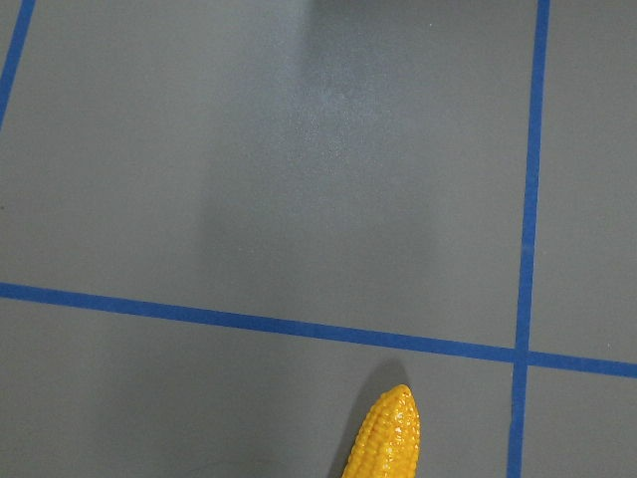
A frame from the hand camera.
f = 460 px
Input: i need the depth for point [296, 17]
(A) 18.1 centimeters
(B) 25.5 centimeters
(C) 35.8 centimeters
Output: (C)
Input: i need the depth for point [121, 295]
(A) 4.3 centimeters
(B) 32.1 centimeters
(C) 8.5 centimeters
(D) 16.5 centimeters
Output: (B)
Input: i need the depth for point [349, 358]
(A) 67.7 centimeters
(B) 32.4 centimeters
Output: (B)
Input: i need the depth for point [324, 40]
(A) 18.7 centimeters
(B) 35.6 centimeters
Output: (B)
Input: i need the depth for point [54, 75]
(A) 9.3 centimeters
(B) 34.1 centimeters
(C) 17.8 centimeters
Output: (B)
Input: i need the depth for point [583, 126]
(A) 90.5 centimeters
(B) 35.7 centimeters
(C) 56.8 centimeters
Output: (B)
